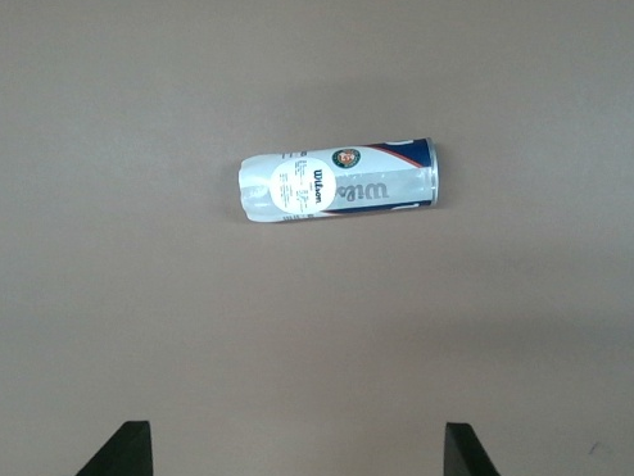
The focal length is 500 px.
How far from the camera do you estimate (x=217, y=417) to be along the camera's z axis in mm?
631

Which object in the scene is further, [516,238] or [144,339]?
[144,339]

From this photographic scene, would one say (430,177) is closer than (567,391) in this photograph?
Yes

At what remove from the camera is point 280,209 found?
1.782 ft

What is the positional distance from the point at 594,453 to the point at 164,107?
2.245ft

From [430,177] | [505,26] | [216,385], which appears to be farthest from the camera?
[216,385]

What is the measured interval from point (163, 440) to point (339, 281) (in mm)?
312

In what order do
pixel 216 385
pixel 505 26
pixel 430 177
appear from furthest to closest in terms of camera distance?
pixel 216 385 → pixel 505 26 → pixel 430 177

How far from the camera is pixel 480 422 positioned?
61.1 centimetres

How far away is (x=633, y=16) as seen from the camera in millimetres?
562

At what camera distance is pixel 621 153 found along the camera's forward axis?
22.60 inches

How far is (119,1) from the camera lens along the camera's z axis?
0.594m

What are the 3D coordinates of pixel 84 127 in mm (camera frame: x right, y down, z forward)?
(-279, -132, 608)

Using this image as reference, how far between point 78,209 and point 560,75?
1.947 feet

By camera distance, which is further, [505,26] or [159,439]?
[159,439]

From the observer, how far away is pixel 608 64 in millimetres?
567

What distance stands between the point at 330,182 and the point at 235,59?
0.196 m

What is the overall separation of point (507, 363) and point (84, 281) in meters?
0.538

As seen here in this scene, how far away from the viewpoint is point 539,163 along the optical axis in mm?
580

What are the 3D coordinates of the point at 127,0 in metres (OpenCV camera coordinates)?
(-0.219, -0.275, 0.593)

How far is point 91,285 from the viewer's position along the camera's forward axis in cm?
62.5

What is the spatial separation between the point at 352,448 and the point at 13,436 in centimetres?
44.7

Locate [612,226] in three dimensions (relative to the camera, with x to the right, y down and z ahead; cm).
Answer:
(35.3, -1.4, 58.1)
